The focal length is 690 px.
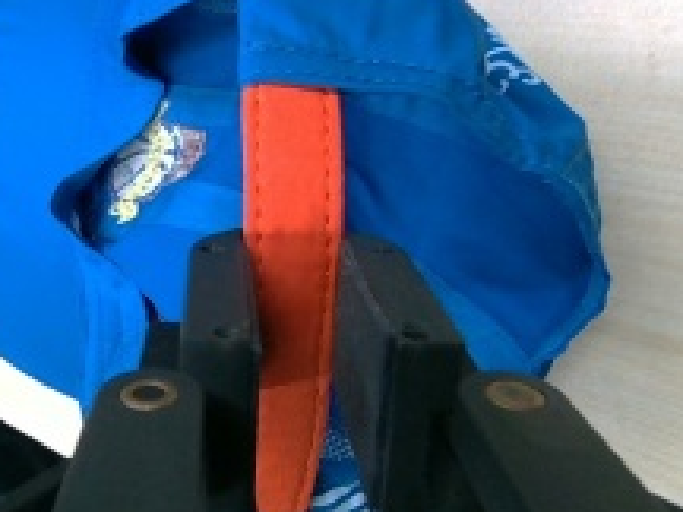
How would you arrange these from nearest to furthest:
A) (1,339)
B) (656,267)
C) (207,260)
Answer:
(207,260), (656,267), (1,339)

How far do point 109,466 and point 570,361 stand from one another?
5.78 inches

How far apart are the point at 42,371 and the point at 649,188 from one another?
0.21m

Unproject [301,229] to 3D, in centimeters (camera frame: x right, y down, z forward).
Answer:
(-0.7, -0.4, 11.0)

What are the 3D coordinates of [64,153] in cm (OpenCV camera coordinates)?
(-10.6, -4.0, 25.1)

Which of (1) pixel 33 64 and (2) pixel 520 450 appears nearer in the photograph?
(2) pixel 520 450

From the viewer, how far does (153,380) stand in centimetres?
7.3

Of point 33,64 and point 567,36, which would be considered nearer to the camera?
point 567,36

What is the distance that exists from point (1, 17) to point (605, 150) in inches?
8.60

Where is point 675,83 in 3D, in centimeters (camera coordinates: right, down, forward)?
(7.7, -4.1, 17.4)

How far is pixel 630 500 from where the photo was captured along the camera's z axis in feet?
0.20

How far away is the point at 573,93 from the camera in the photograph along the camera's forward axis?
0.18 metres

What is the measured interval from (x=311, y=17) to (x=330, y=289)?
0.145ft

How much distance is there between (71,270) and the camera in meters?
0.25

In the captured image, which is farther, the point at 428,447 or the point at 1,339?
the point at 1,339

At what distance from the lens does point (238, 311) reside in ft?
0.27

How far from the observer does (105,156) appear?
0.24 m

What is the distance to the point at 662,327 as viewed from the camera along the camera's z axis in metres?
0.18

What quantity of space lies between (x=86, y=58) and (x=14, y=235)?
75 mm

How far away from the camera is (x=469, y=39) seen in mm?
118

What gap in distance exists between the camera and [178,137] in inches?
9.02

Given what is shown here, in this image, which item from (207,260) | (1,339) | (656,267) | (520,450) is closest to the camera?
(520,450)
